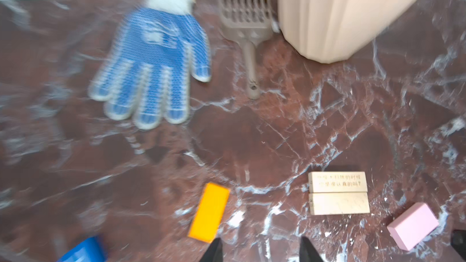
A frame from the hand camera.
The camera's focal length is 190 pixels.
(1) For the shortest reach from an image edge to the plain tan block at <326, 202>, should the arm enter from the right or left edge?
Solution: Right
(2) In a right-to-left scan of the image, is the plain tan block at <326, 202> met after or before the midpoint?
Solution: Before
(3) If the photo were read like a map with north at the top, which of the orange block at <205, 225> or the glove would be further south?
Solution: The orange block
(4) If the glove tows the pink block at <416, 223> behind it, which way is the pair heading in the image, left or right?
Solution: Left
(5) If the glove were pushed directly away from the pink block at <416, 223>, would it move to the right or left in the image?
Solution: Left
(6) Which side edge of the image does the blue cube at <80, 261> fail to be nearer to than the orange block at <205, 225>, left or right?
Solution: Right
